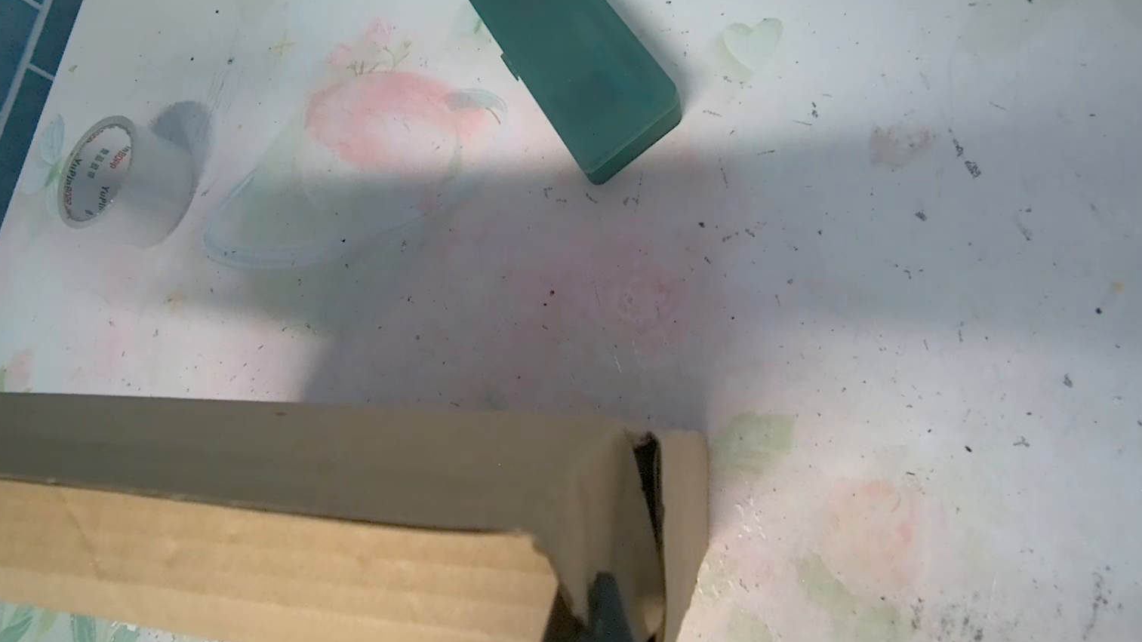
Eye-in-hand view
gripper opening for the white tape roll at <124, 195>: 4 inches
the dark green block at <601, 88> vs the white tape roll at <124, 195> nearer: the dark green block
